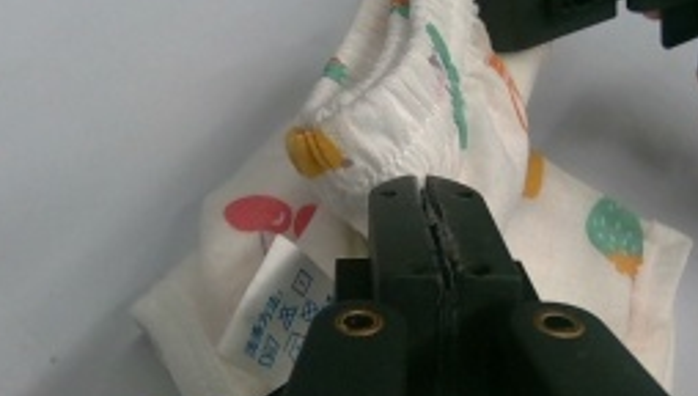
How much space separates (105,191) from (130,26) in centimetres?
6.8

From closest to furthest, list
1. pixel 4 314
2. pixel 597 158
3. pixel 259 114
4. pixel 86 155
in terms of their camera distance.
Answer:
pixel 4 314 < pixel 86 155 < pixel 259 114 < pixel 597 158

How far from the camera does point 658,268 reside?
21.9cm

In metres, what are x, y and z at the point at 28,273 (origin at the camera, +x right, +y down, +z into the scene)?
(-0.076, 0.018, 0.145)

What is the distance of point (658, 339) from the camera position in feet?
0.647

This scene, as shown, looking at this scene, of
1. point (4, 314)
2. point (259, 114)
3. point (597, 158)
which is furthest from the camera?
point (597, 158)

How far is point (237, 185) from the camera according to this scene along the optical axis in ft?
0.560

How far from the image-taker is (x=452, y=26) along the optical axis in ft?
0.479

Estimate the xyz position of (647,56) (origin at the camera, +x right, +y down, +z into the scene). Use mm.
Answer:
(161, -77, 315)

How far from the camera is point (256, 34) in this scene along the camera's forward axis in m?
0.220

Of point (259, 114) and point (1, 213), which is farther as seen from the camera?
point (259, 114)

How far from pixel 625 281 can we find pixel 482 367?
0.161m

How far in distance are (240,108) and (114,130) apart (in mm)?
40

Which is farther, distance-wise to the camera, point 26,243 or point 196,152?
point 196,152

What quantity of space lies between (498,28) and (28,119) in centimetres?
13.5

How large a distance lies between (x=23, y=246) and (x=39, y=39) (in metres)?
0.073

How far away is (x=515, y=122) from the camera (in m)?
0.156

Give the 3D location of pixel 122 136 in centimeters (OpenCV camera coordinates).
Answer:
(-6.6, -1.8, 17.6)

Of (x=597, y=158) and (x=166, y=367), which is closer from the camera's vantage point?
(x=166, y=367)

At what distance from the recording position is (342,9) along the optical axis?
24.7 centimetres

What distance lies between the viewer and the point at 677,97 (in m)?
0.301

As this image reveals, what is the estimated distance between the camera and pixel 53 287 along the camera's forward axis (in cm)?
14.5

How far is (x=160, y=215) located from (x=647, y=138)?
21.8cm
